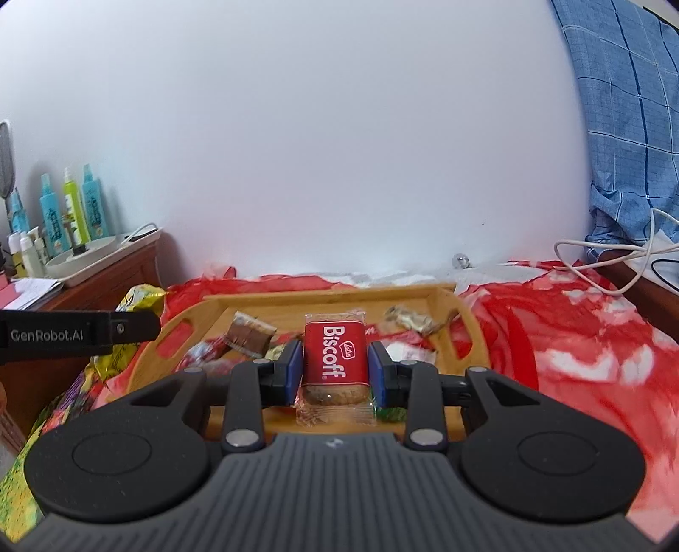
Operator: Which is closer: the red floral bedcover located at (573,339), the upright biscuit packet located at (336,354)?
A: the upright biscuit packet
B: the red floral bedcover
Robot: A
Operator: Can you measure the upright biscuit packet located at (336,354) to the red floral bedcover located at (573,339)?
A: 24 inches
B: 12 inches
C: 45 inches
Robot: B
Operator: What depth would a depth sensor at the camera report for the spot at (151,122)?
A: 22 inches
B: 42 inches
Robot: A
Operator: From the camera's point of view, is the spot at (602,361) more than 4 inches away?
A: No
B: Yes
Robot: B
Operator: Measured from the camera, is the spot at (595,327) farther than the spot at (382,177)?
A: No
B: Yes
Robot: A
